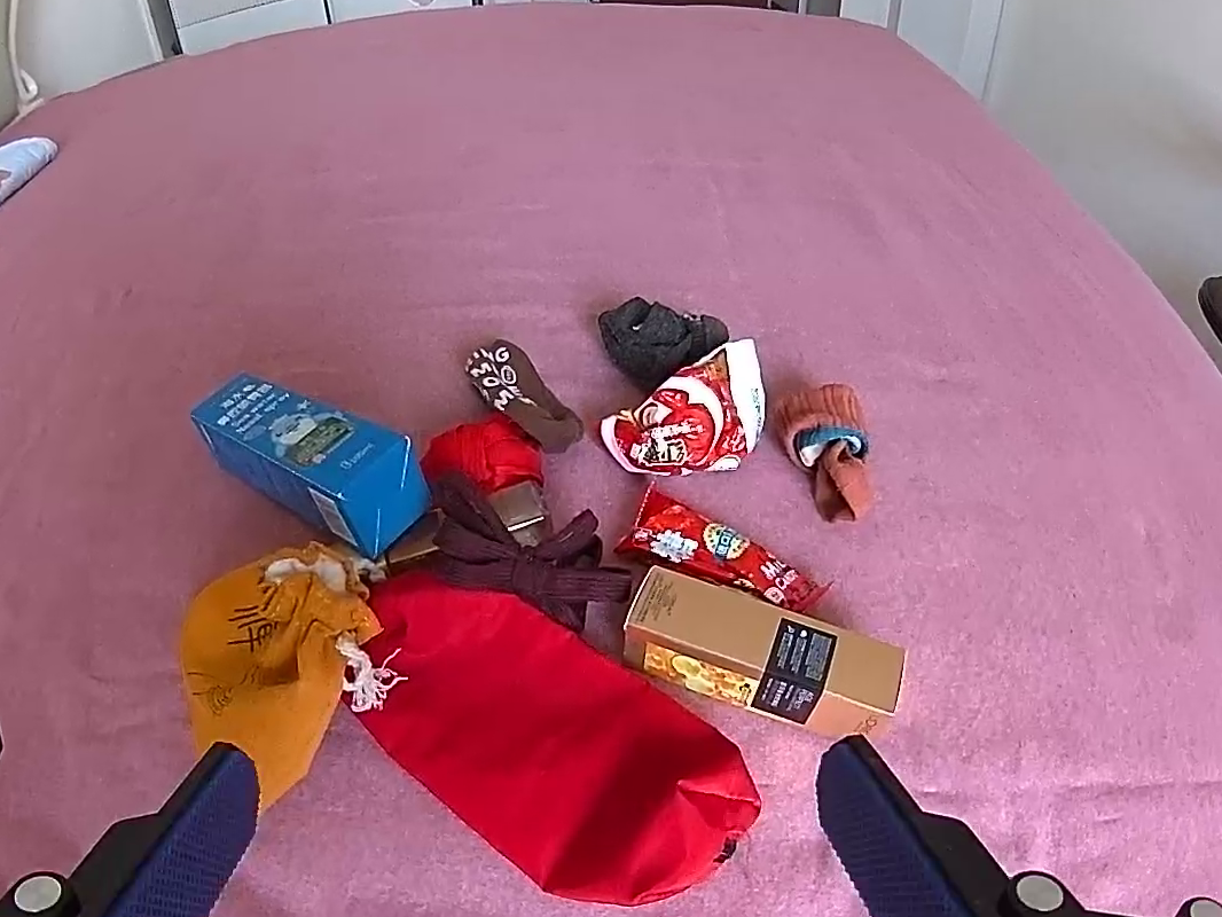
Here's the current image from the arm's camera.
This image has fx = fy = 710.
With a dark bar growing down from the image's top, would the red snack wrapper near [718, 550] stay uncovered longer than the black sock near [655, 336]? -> Yes.
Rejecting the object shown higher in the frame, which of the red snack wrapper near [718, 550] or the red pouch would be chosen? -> The red pouch.
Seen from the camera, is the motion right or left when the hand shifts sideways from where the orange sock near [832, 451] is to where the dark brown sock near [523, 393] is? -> Left.
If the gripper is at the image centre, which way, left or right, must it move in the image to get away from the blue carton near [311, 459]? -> Right.
